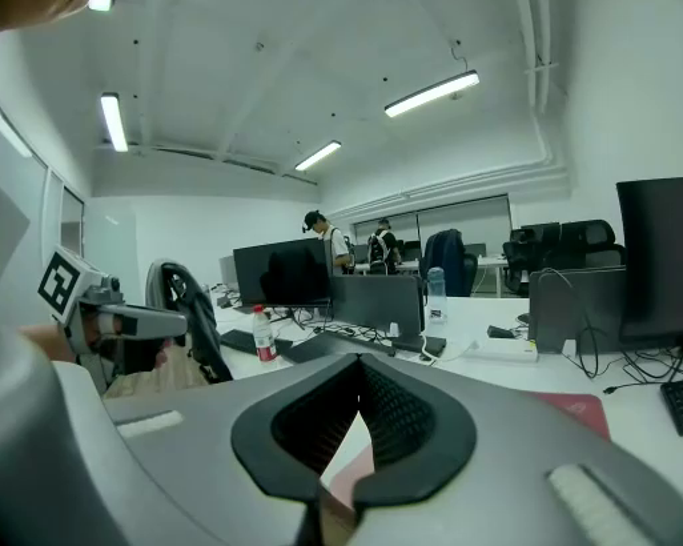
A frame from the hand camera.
The point at column 381, row 280 has a depth from the camera of 81 cm.
The depth of the point at column 176, row 306 is 62 cm.
The point at column 510, row 157 lies at a distance from the point at column 517, row 274 of about 171 cm.
